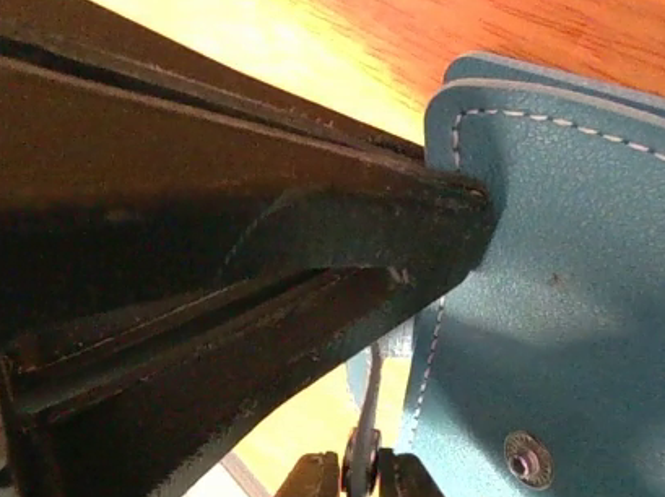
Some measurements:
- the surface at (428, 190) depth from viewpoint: 3 in.
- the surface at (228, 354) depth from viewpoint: 3 in.
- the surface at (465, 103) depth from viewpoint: 3 in.
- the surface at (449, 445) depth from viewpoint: 4 in.
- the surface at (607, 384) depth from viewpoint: 3 in.
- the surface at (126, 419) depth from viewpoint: 3 in.
